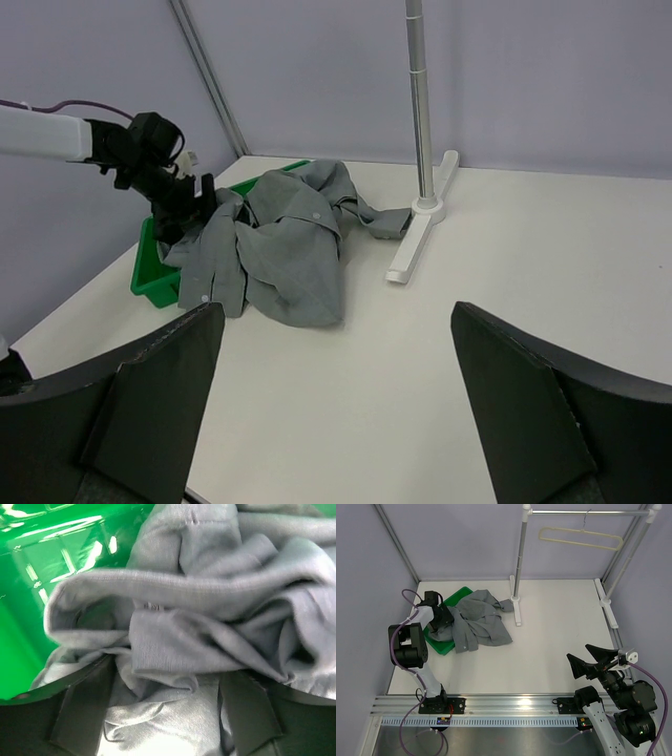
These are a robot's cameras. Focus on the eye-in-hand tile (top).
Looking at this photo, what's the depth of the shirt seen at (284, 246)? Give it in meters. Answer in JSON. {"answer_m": 0.600}
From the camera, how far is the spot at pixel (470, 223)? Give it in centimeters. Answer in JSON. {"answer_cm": 68.9}
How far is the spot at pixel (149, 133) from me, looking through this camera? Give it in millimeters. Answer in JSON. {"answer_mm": 608}
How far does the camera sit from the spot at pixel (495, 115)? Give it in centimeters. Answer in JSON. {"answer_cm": 74.8}
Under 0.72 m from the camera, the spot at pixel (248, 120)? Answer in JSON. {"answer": false}
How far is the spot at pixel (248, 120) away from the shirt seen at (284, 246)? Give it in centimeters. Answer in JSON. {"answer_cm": 60.5}
